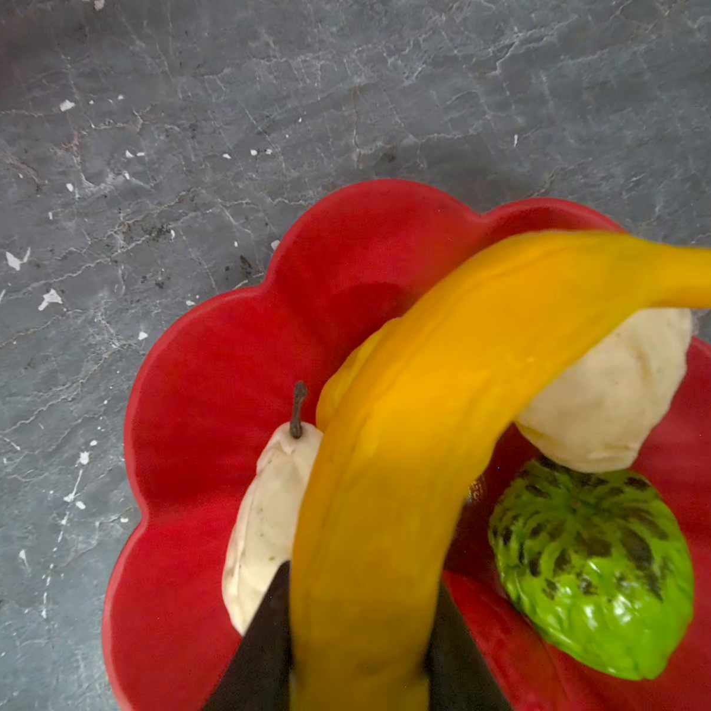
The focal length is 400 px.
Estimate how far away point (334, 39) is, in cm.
20.9
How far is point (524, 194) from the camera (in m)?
0.211
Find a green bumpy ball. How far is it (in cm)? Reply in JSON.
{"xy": [586, 539], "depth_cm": 13.6}
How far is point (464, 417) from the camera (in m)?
0.069
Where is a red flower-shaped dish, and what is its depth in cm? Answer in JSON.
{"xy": [384, 235], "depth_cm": 16.1}
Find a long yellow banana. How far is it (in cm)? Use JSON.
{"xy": [511, 319], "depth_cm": 6.9}
